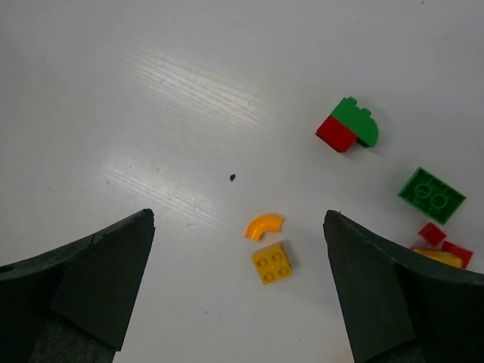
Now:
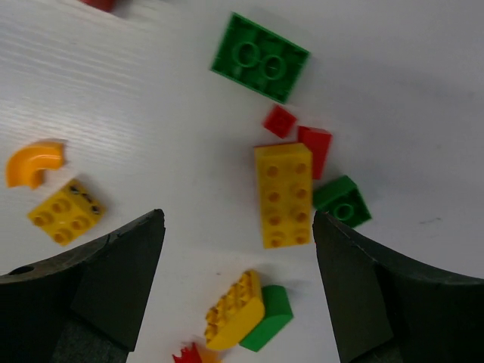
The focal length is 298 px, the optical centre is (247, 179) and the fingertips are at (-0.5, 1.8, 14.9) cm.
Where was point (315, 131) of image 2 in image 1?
[459, 247]
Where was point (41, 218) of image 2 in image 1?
[261, 261]
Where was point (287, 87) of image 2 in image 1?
[447, 214]
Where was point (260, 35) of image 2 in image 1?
[433, 182]
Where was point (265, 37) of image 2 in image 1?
[437, 183]
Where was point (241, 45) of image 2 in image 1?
[420, 185]
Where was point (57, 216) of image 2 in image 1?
[270, 262]
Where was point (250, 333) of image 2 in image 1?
out of view
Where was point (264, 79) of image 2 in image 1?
[431, 207]
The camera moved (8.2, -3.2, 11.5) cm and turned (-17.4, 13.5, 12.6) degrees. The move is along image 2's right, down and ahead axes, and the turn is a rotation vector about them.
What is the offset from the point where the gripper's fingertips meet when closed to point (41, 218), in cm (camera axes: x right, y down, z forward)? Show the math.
In image 1: (261, 261)
Lens distortion: small
Without the rotation = (261, 261) rotated by (17.4, -13.5, -12.6) degrees = (198, 172)
Disparity in x = 198 - 41 = 157 px
Pixels from centre = 198 - 247 = -49 px
Depth = (focal length * move right - pixels from centre * move ahead) / disparity = (298 * 8.2 - (-49) * 11.5) / 157 = (2443.6 - (-563.5)) / 157 = 3007.1 / 157 = 19.2 cm
Right of the camera ≈ -13.5 cm
Down from the camera ≈ 2.5 cm
Offset = (right, down, depth) - fingertips = (-13.5, 2.5, 19.2) - (-0.5, 1.8, 14.9) = (-13.0, 0.7, 4.3) cm
Between the fingers? no
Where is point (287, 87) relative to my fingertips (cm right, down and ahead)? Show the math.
In image 1: (447, 214)
Lens distortion: small
Without the rotation = (447, 214) rotated by (17.4, -13.5, -12.6) degrees = (355, 90)
Disparity in x = 355 - 287 = 68 px
Pixels from centre = 355 - 247 = 108 px
Depth = (focal length * move right - pixels from centre * move ahead) / disparity = (298 * 8.2 - 108 * 11.5) / 68 = (2443.6 - 1242) / 68 = 1201.6 / 68 = 17.7 cm
Right of the camera = (x - centre x) * depth / focal length = (287 - 247) * 17.7 / 298 = 2.4 cm
Down from the camera = (y - centre y) * depth / focal length = (87 - 179) * 17.7 / 298 = -5.5 cm
Offset = (right, down, depth) - fingertips = (2.4, -5.5, 17.7) - (-0.5, 1.8, 14.9) = (2.9, -7.3, 2.8) cm
Between the fingers? no
